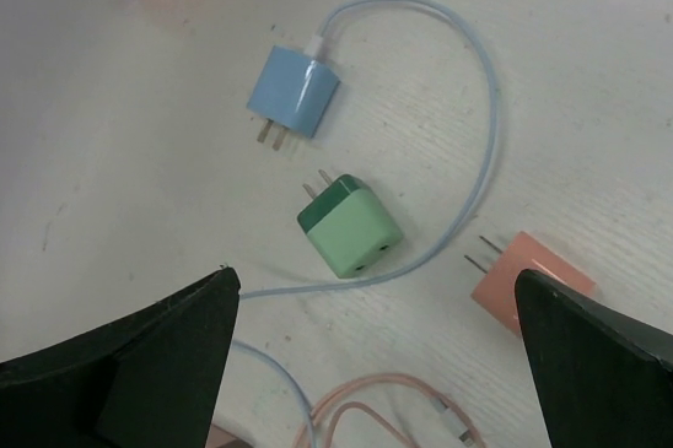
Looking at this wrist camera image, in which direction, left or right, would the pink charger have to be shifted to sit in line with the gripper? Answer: Left
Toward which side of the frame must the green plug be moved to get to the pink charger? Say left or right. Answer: Right
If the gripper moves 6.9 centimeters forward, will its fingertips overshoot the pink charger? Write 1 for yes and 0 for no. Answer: 1
